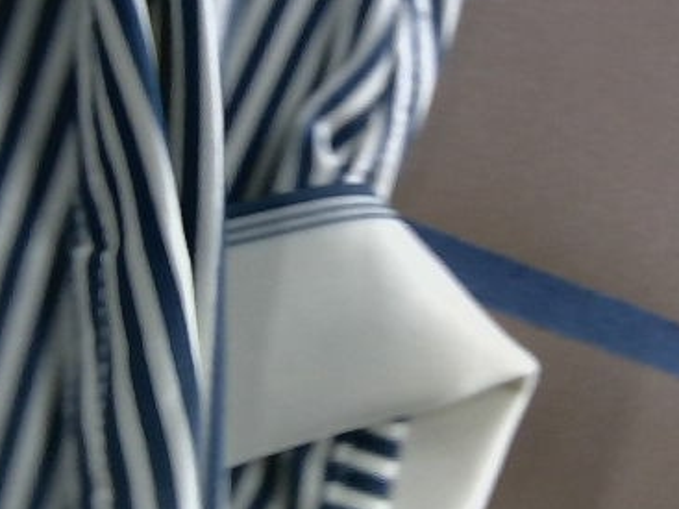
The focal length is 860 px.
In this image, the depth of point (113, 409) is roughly 0.129m.
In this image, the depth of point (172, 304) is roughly 0.127m.
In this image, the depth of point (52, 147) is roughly 0.128m.
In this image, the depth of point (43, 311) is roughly 0.130m.
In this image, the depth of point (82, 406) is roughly 0.131m.
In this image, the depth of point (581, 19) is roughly 0.155m.
